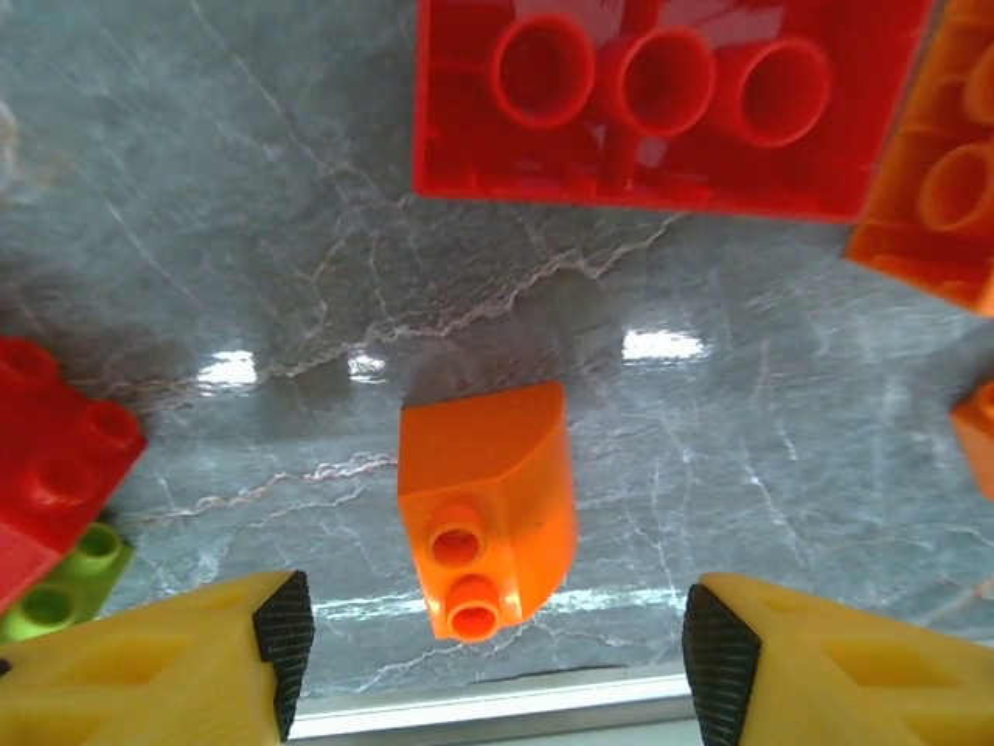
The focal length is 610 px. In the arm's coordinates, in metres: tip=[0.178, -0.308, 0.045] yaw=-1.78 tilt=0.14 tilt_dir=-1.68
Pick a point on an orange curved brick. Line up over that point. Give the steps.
Orange curved brick: at (485, 505)
Going straight down, the gripper lands at: (492, 573)
Error right in the picture ≈ -0.001 m
Error up in the picture ≈ 0.013 m
Picture right, in the arm's axes = (cos(yaw), sin(yaw)) = (cos(-1.78), sin(-1.78)) = (-0.208, -0.978)
Picture up, in the arm's axes = (-sin(yaw), cos(yaw)) = (0.978, -0.208)
Move = error right · picture right + error up · picture up = -0.001 · (-0.208, -0.978) + 0.013 · (0.978, -0.208) = (0.013, -0.002) m
Target = tip + move = (0.178, -0.308) + (0.013, -0.002) = (0.191, -0.310) m
Length of the move = √(0.013² + (-0.002)²) = 0.013 m
Lined up before moving (within 0.02 m)? 0.013 < 0.02, so yes
